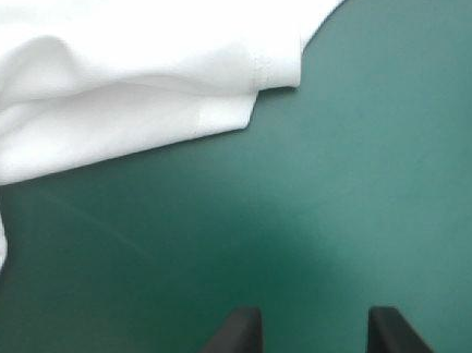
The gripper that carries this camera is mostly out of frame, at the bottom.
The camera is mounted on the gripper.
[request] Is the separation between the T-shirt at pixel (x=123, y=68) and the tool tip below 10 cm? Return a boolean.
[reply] False
